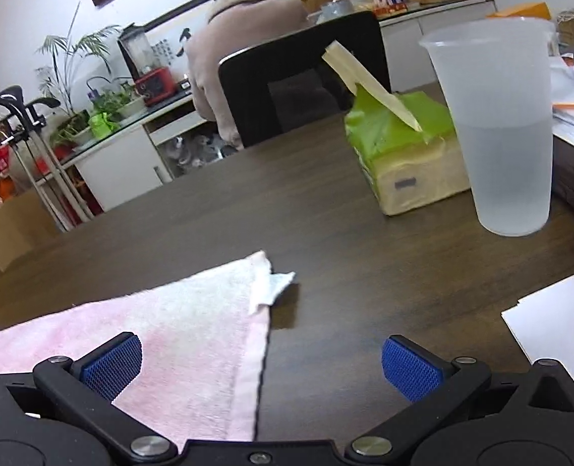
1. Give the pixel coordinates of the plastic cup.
(498, 128)
